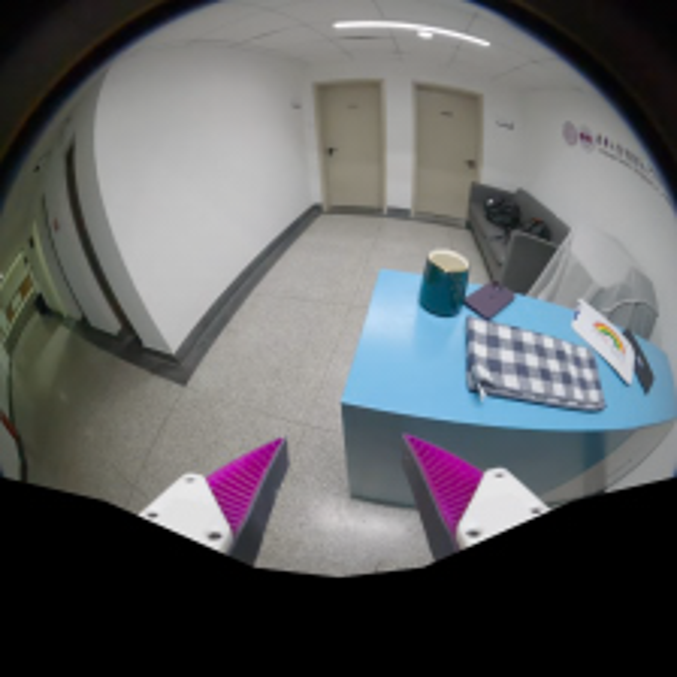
Q1. Let me check the distance from point 176,267 to point 472,355. [cm]
A1. 179.7

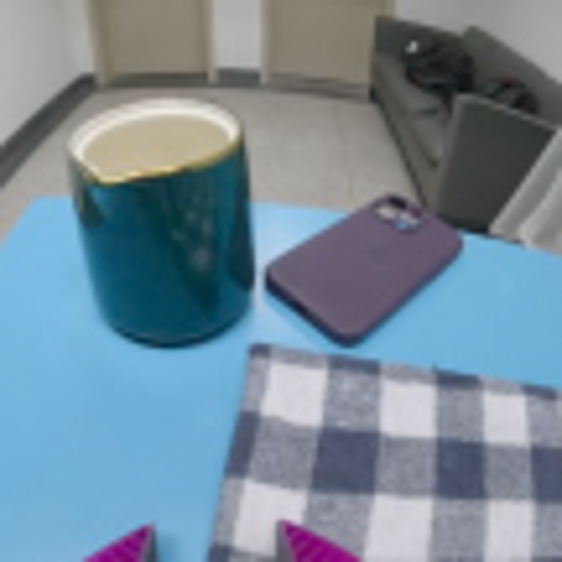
Q2. Let me check the distance from point 59,85 to point 314,143. [cm]
A2. 198.4

